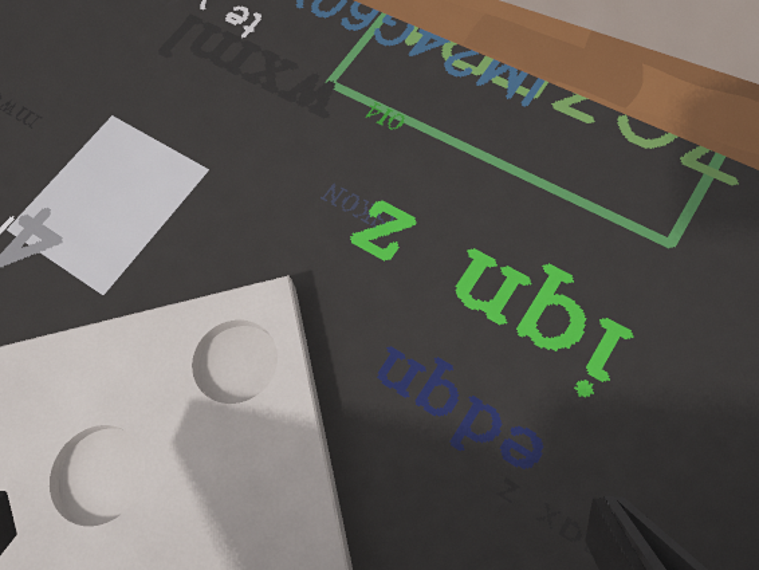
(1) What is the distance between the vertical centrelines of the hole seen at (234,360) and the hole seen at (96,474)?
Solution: 0.04 metres
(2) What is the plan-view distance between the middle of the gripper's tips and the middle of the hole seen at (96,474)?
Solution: 0.05 metres
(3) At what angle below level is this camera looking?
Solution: 65°
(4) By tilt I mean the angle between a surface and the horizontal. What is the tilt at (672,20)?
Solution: 90°
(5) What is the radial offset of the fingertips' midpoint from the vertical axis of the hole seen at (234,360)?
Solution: 0.04 metres
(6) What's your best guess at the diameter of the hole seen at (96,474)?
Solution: 0.02 metres
